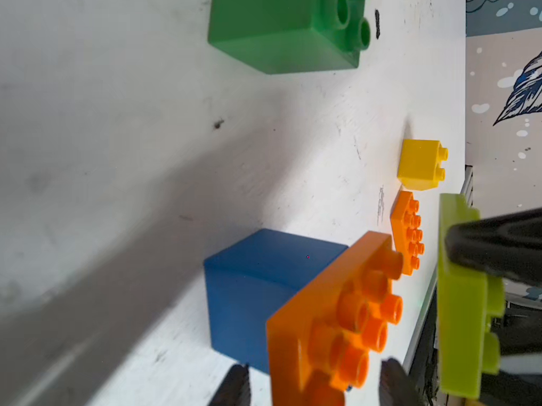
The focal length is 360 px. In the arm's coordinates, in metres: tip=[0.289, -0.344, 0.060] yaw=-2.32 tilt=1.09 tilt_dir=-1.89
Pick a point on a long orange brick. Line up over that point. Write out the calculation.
Long orange brick: pixel (322, 336)
Spot straight below the gripper: (312, 376)
Offset right in the image ≈ -0.007 m, ignoring height (the point only appears right of the landing spot because of the viewpoint)
Offset up in the image ≈ 0.014 m
Image right, in the arm's axes = (cos(yaw), sin(yaw)) = (cos(-2.32), sin(-2.32)) = (-0.681, -0.732)
Image up, in the arm's axes = (-sin(yaw), cos(yaw)) = (0.732, -0.681)
Move = offset right × image right + offset up × image up = -0.007 × (-0.681, -0.732) + 0.014 × (0.732, -0.681) = (0.015, -0.004) m
New position = tip + move = (0.289, -0.344) + (0.015, -0.004) = (0.304, -0.348) m
Distance to move = √(0.015² + (-0.004)²) = 0.016 m
Lined up to begin with (within 0.02 m)? 0.016 < 0.02, so yes
